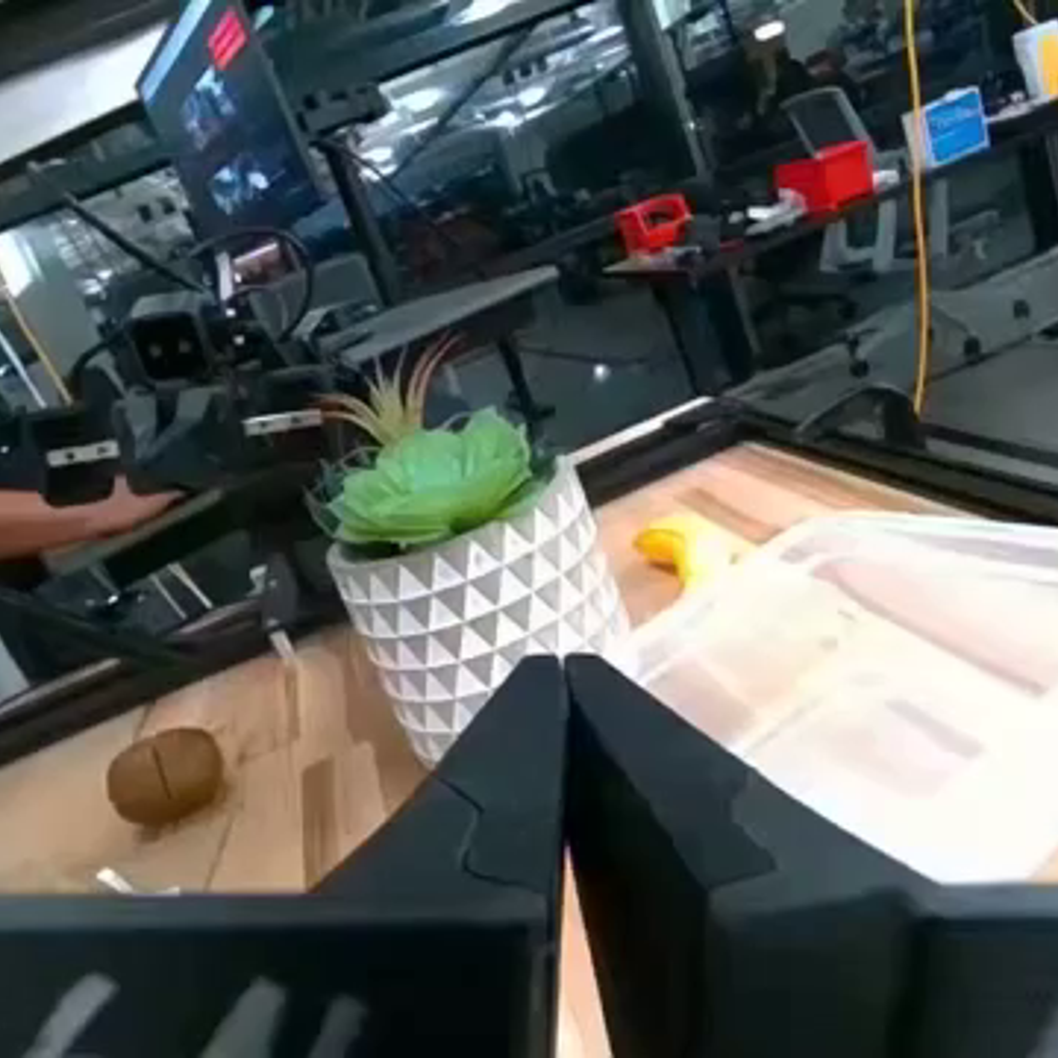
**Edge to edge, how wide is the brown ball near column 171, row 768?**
About 63 mm, judging by the image.

